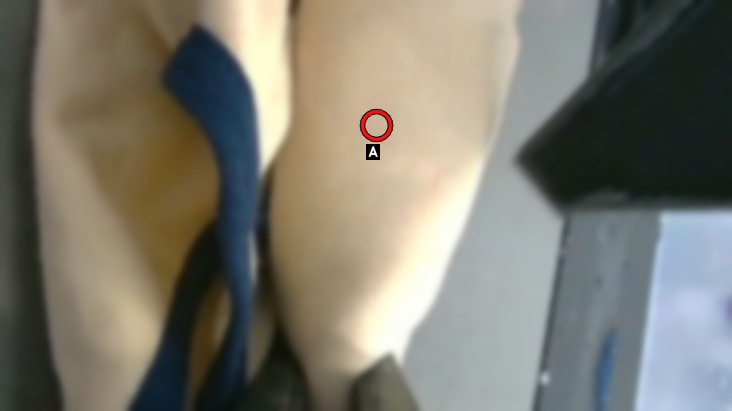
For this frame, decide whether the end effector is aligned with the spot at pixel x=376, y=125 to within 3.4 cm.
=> No.
